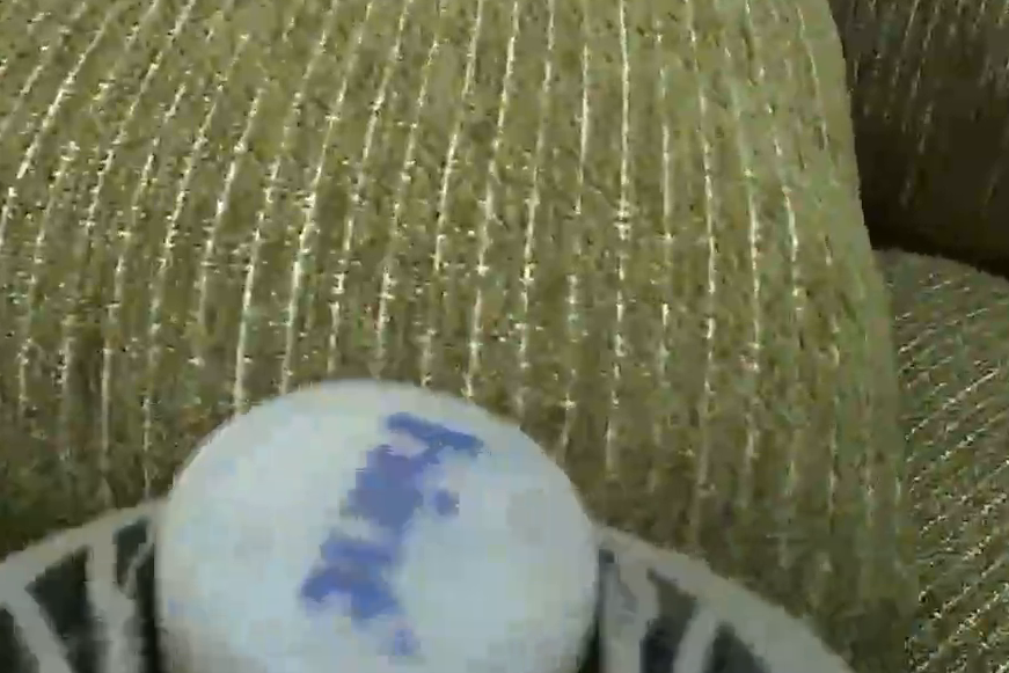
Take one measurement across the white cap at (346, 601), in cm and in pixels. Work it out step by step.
Actual size ≈ 3.5 cm
Edge pixels: (158, 585), (591, 623)
Apparent size = √((591 - 158)² + (623 - 585)²) = 435 px
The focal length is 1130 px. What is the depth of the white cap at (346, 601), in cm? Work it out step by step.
Distance = focal length × actual size / apparent size = 1130 × 3.5 / 435 = 9.1 cm
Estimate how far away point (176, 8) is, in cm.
24.1
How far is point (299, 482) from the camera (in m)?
0.091
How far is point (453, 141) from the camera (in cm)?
20.5
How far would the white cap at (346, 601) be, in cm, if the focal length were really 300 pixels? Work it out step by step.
Distance = focal length × actual size / apparent size = 300 × 3.5 / 435 = 2.4 cm
